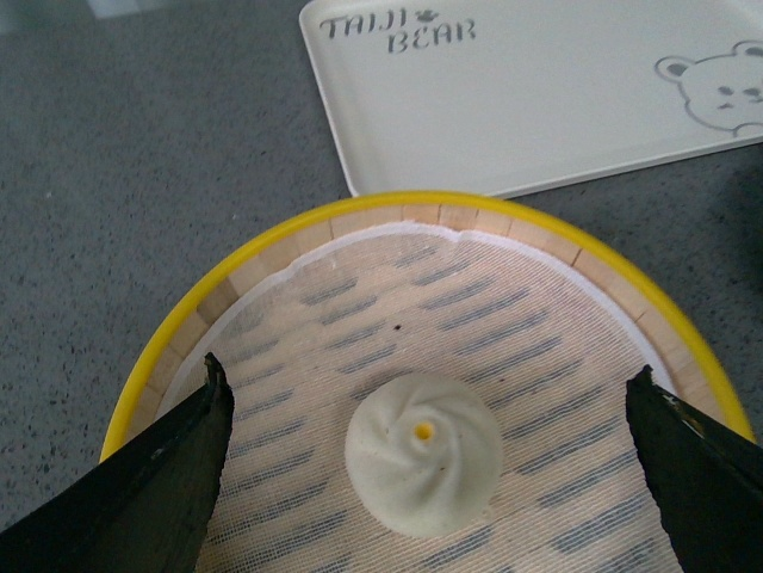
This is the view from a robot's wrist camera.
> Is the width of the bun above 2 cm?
Yes
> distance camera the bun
About 15.8 cm
